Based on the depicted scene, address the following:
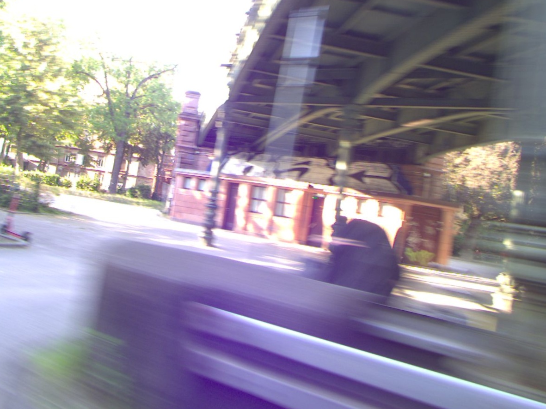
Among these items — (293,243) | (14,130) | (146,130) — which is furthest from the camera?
(146,130)

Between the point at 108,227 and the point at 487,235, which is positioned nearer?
the point at 108,227

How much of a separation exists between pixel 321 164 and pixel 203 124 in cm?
730

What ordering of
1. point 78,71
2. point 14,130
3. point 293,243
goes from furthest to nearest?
point 78,71 → point 293,243 → point 14,130

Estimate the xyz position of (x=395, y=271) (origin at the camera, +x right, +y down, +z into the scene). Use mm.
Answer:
(956, 509, 3819)

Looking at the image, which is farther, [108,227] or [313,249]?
[313,249]

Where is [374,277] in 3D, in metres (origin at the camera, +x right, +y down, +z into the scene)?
(0.77, 0.54, 3.72)

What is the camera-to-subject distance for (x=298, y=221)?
2145cm

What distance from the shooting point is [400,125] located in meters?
18.0

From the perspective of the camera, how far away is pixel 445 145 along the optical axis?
21197 mm

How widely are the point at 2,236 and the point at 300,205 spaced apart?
45.5 ft

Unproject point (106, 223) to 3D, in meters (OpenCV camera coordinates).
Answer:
(-6.69, 0.74, 17.64)

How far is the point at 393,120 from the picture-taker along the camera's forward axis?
721 inches

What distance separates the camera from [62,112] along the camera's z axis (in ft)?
58.1

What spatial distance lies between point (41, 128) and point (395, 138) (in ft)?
51.2

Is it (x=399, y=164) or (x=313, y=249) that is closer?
(x=313, y=249)

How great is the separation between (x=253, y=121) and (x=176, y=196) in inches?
227

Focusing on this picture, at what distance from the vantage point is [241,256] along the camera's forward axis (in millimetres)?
14006

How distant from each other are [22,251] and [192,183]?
51.0 feet

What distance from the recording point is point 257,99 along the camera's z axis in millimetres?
14822

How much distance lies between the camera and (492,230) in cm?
4308

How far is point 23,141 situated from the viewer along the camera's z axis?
18.4 metres

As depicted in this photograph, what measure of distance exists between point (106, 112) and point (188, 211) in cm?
2194
